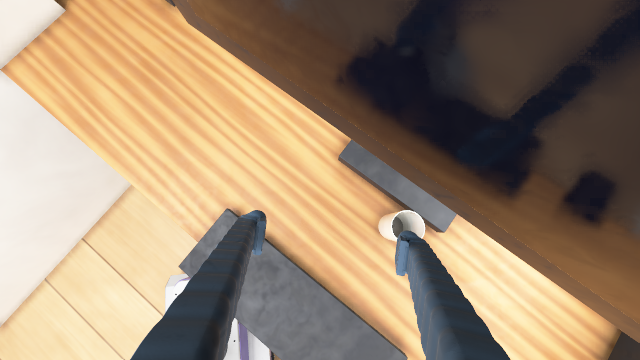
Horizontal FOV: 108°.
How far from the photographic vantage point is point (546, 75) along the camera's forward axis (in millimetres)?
105

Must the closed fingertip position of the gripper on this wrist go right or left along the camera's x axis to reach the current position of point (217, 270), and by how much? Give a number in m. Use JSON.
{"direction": "left", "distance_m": 0.067}

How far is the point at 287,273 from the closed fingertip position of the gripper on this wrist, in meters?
0.326

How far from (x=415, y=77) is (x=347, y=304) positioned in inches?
22.34

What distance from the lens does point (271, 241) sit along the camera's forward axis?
61.4 centimetres

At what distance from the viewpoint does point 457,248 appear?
1.972 ft

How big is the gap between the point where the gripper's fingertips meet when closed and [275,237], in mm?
355

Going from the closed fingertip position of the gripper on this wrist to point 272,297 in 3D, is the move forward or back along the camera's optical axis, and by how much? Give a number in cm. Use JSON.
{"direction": "forward", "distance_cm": 26.5}

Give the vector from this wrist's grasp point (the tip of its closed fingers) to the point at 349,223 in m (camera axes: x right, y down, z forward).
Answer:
(0.065, 0.040, 0.325)

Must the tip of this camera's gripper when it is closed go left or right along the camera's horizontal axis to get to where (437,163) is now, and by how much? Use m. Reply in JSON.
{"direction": "right", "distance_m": 0.100}

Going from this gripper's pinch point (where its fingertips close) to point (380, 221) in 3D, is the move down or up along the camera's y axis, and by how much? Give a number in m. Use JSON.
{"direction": "down", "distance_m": 0.031}

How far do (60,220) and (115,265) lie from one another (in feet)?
1.157

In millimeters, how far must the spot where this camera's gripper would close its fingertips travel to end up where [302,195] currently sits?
348

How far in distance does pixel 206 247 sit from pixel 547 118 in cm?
64.1

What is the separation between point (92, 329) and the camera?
1.286 m

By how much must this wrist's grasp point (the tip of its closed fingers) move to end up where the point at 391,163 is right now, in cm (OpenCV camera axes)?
(8.6, -9.7, 3.0)

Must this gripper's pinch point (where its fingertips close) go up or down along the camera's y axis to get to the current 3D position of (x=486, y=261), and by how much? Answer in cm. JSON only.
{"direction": "down", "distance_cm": 13.1}

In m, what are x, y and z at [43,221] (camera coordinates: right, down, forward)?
(-1.326, 0.199, 1.132)

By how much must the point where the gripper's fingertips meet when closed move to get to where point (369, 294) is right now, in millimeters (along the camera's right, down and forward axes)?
(110, 210, 291)

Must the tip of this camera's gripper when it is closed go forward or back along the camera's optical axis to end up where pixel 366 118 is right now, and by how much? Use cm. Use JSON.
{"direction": "back", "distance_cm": 5.1}
